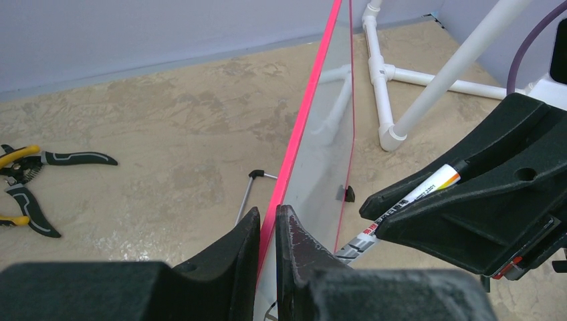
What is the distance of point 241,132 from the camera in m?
0.505

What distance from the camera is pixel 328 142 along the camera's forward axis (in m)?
0.241

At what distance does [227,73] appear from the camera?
1.865ft

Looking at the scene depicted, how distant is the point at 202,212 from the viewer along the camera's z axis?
423 millimetres

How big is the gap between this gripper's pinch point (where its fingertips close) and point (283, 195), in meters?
0.012

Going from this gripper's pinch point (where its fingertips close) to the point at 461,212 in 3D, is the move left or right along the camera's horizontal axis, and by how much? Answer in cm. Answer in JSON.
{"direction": "right", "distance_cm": 10.3}

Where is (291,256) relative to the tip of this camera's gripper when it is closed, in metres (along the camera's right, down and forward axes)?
(0.009, 0.003, -0.065)

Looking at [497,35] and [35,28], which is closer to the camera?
[497,35]

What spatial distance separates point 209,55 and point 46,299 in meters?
0.628

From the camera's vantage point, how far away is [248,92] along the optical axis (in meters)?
0.553

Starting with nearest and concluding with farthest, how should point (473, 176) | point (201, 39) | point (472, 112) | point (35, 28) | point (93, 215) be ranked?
point (473, 176) → point (93, 215) → point (35, 28) → point (201, 39) → point (472, 112)

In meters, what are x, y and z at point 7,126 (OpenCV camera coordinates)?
(-0.435, -0.057, 0.441)

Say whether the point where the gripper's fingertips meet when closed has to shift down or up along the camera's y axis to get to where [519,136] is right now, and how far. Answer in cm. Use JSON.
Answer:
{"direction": "up", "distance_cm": 4.0}

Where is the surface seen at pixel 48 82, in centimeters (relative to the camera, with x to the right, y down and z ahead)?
(-42.0, -14.1, 49.8)

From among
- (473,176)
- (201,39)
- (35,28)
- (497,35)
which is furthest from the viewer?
(201,39)

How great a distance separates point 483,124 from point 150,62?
574 millimetres

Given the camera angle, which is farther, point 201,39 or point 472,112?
point 472,112

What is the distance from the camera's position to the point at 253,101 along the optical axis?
54.5cm

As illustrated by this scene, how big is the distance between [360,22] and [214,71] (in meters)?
0.397

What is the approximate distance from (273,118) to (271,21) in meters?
0.237

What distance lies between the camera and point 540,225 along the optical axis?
0.155 m

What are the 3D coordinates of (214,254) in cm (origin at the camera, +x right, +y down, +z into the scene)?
(-2.1, 2.6, 8.3)

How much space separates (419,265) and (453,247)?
1.014 ft

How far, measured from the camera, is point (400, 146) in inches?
21.66

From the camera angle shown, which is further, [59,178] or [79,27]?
[79,27]

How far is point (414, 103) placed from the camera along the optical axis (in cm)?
44.0

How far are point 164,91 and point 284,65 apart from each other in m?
0.248
